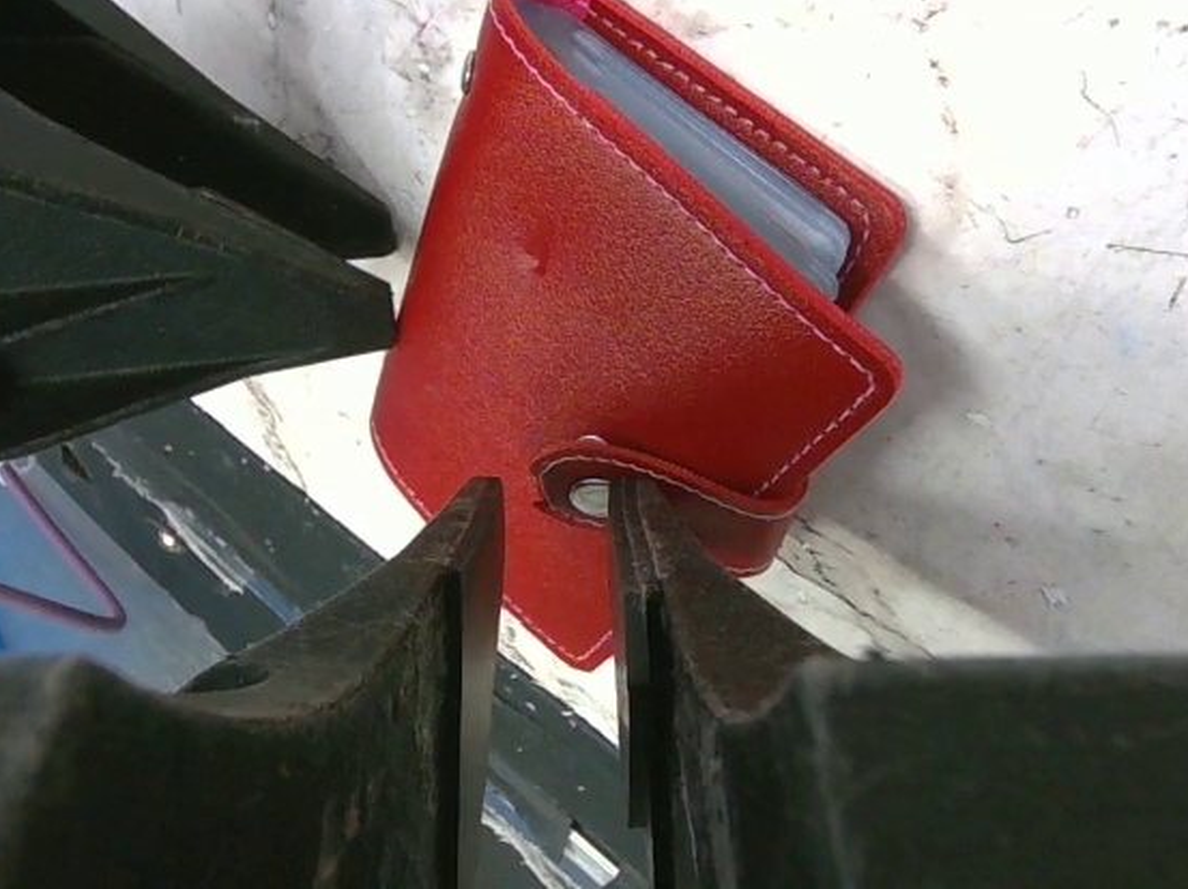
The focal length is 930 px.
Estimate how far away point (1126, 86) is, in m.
0.102
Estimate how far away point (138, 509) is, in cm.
37.5
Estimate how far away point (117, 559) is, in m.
0.426
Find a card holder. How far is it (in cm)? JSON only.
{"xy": [654, 254], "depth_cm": 13.0}
